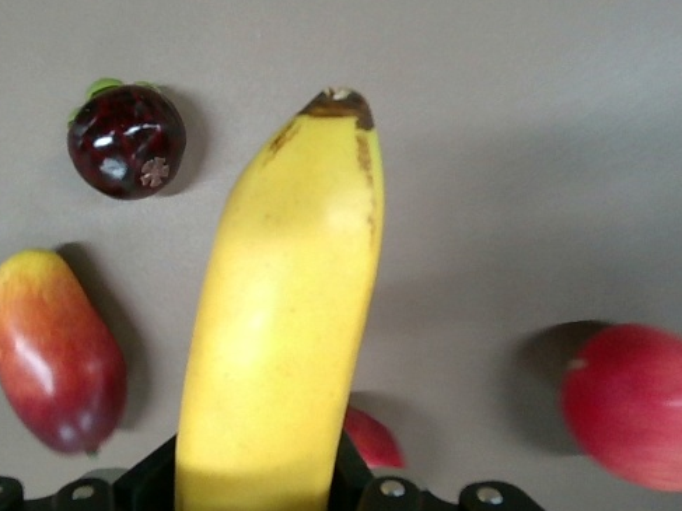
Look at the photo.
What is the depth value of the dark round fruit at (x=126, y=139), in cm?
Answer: 27.1
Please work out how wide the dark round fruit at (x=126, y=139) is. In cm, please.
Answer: 5.9
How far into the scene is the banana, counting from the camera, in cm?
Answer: 10.6
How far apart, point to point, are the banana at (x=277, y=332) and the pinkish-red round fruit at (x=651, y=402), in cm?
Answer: 21.6
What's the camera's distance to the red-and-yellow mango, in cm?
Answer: 29.2
